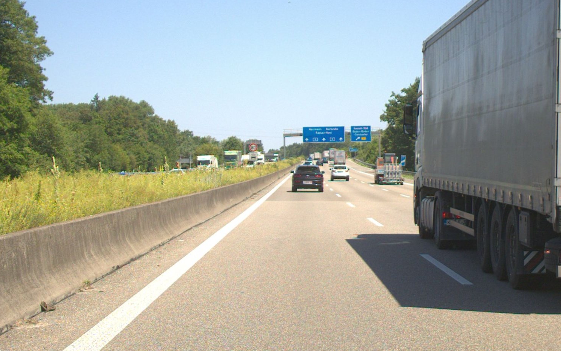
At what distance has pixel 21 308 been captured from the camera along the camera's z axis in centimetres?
1270

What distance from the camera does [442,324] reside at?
43.8 ft

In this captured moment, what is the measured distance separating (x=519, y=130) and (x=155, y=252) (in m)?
8.80

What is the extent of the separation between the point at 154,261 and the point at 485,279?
6030 mm

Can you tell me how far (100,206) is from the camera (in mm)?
22210

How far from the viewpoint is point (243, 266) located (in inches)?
835

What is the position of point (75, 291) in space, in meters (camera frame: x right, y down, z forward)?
(-2.40, 1.35, 15.26)

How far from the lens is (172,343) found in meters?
11.8

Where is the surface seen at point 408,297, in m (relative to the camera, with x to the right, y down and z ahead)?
(1.60, 1.51, 16.23)

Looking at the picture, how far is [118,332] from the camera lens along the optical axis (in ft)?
41.5

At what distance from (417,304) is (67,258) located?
166 inches

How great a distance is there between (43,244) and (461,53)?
10181 mm

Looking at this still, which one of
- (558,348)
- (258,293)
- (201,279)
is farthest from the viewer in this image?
(201,279)

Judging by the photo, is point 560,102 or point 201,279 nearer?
point 560,102

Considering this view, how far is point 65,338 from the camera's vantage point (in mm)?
12071

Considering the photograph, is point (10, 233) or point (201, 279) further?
point (201, 279)

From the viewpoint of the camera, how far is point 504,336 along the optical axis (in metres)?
12.4

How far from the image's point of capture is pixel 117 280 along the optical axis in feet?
59.4

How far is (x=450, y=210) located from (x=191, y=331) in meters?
12.2

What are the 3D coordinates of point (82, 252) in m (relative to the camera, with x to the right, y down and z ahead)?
(-2.54, 0.98, 16.66)

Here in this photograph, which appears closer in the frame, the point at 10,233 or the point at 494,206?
the point at 10,233

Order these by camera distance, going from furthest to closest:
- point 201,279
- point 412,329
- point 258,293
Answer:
1. point 201,279
2. point 258,293
3. point 412,329

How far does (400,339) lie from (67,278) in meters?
4.84
